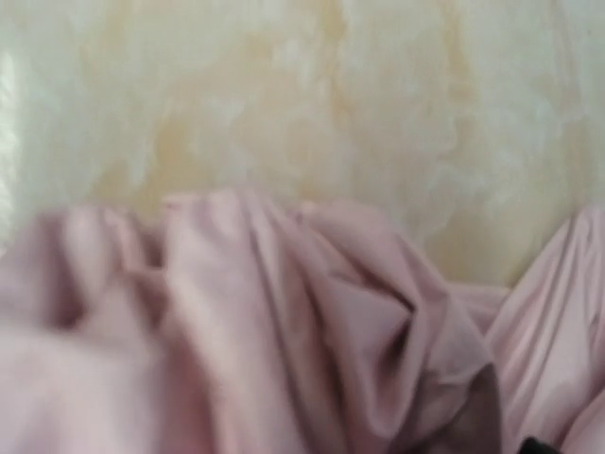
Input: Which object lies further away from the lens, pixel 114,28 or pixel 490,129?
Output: That's pixel 490,129.
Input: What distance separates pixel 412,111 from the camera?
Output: That's 16.9 cm.
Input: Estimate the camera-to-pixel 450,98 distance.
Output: Roughly 17.4 cm.
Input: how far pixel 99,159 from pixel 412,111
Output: Close to 10.8 cm.
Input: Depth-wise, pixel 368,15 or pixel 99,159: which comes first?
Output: Pixel 99,159, by the look of it.
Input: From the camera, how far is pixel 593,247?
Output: Estimated at 17.6 cm.
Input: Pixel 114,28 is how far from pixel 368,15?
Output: It comes to 9.1 cm.
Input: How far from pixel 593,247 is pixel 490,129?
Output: Around 6.4 cm, point to point.
